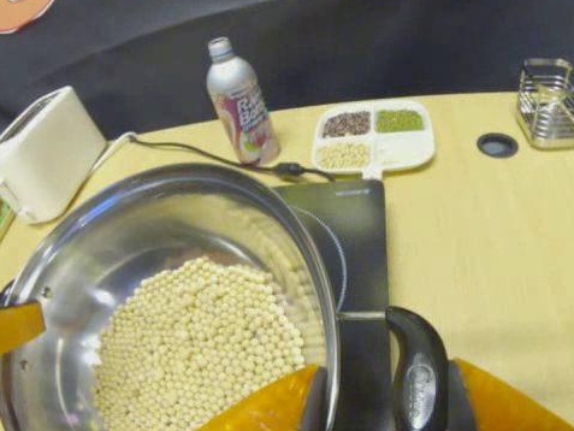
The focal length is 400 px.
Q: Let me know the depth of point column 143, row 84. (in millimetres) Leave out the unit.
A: 709
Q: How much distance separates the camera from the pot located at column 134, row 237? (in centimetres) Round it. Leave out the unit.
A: 27
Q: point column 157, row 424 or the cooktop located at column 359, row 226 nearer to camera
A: point column 157, row 424
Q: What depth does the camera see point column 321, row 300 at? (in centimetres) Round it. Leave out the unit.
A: 15
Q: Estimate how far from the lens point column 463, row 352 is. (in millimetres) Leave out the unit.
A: 255
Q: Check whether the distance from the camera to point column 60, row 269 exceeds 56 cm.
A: No
